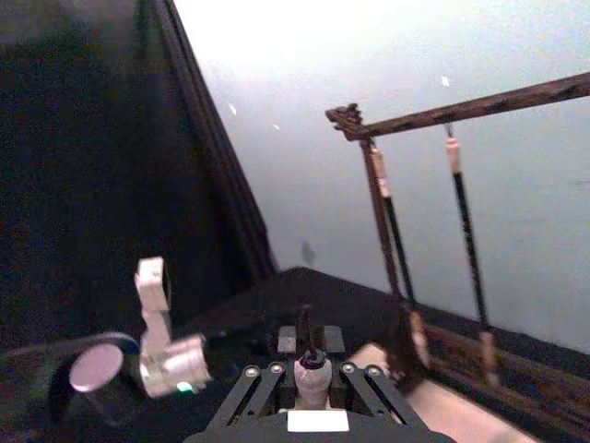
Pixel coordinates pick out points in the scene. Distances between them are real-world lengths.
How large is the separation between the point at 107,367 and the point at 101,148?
63.1 cm

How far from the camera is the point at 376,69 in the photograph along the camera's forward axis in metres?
0.527

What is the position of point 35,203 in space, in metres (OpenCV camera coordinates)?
(-0.575, -0.041, 0.804)

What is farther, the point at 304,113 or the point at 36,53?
the point at 36,53

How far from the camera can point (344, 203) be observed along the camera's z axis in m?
0.724

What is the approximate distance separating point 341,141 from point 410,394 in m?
0.417

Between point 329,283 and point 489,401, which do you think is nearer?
point 489,401

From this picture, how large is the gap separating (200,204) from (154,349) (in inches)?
24.89

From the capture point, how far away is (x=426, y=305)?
0.641m

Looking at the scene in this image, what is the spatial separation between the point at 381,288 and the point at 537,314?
297mm

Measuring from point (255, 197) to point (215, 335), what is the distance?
62.0cm

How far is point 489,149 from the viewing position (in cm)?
44.0

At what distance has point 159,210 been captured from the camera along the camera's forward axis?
0.945 meters

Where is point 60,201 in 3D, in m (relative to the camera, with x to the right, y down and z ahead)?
(-0.535, -0.047, 0.829)

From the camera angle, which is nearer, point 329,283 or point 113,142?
point 329,283

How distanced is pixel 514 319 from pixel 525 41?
1.178 feet

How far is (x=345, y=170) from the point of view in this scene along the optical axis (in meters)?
0.679

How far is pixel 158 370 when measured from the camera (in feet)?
1.350

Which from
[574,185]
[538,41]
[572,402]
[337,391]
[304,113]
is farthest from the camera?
[304,113]

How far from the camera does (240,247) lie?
3.473ft

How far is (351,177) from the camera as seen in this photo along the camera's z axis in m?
0.673

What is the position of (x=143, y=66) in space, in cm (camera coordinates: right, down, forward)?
(-38.0, -39.4, 91.7)

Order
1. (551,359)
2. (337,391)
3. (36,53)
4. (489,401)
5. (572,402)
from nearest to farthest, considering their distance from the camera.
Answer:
(337,391)
(572,402)
(489,401)
(551,359)
(36,53)
